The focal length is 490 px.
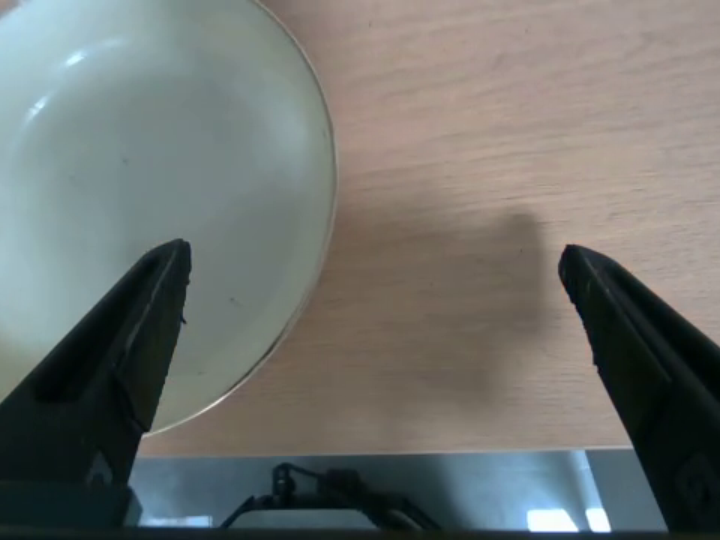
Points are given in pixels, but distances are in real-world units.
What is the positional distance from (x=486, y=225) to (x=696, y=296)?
0.07 metres

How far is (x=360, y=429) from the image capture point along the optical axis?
0.16 metres

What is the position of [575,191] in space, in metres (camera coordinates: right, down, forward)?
(0.073, -0.027, 0.169)

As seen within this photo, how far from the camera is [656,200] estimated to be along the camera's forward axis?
164 millimetres

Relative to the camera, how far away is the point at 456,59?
18.6 cm

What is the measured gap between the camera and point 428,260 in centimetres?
17.1

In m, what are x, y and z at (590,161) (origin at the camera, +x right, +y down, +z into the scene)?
(0.079, -0.037, 0.170)

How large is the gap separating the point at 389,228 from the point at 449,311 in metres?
0.04

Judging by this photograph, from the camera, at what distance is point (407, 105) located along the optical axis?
7.27 inches

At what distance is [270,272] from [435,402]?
7.5 centimetres

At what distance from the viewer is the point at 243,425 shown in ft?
0.55

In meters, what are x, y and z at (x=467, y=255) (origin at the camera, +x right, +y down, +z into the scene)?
(0.037, -0.005, 0.169)

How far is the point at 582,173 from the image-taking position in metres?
0.17

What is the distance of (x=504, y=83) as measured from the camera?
0.595 ft

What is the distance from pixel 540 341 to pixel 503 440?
3.4 cm

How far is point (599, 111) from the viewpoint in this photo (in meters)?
0.17

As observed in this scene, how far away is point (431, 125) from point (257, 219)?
0.07 metres

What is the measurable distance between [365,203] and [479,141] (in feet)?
0.15
